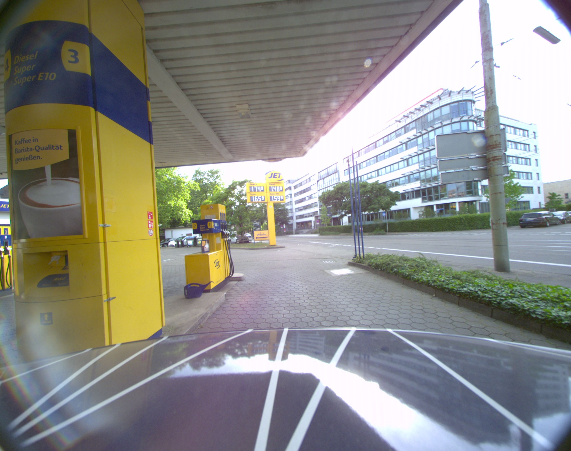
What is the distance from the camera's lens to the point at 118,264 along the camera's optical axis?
85.0 inches

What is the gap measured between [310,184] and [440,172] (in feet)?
217

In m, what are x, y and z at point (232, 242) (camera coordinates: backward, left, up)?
(-29.87, 8.09, -2.15)

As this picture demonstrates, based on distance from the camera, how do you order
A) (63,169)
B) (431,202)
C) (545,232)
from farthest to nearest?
(431,202) → (545,232) → (63,169)

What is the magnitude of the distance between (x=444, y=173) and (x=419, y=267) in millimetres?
3089

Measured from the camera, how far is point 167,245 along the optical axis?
98.3ft

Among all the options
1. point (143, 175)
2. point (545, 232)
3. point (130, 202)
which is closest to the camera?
point (130, 202)

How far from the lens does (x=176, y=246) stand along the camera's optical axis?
89.0ft

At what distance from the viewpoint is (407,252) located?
40.7 feet

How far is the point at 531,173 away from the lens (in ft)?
144

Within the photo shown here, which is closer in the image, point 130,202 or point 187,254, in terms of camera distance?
point 130,202

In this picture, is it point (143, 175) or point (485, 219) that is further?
point (485, 219)

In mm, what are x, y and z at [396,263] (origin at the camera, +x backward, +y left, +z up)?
(-6345, -3478, -1119)

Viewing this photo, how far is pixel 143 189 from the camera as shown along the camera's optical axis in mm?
2630

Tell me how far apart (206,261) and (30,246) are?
302cm

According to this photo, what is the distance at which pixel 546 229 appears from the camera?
61.5 feet

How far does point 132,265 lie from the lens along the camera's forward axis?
2.35 meters

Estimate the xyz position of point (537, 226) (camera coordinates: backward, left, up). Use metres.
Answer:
(-22.29, -27.91, 0.11)

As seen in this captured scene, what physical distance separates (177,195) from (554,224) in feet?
170

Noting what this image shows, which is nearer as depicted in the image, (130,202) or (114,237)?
(114,237)

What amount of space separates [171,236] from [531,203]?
244ft

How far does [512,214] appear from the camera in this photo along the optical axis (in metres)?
24.5

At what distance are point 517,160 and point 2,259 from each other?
65839mm
